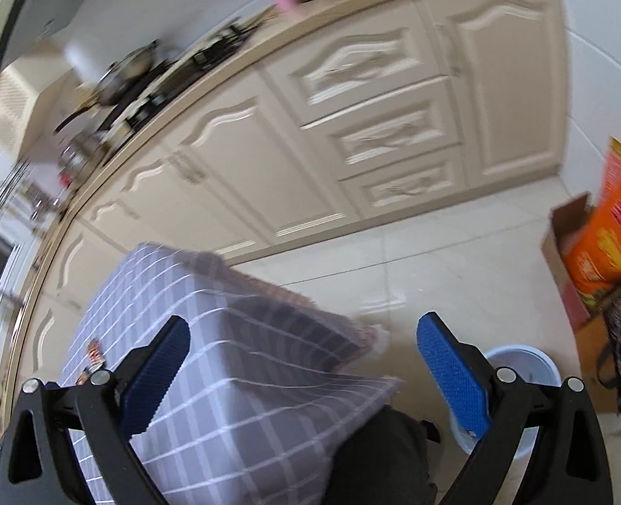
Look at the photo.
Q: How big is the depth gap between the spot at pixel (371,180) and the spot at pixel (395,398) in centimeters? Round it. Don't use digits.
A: Twelve centimetres
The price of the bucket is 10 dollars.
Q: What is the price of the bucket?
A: The bucket's price is 10 dollars.
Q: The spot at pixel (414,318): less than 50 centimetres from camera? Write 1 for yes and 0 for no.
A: 0
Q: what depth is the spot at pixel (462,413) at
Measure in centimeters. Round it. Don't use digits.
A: Seven centimetres
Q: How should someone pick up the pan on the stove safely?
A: Check whether it is hot first, then lift it by its handle and keep it level.
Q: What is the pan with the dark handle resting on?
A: The pan is resting on the stove on the kitchen counter.
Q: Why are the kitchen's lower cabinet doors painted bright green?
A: They aren't green; the lower cabinet doors are a cream colour.
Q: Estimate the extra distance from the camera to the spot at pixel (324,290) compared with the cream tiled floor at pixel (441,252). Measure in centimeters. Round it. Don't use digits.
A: Seventeen centimetres
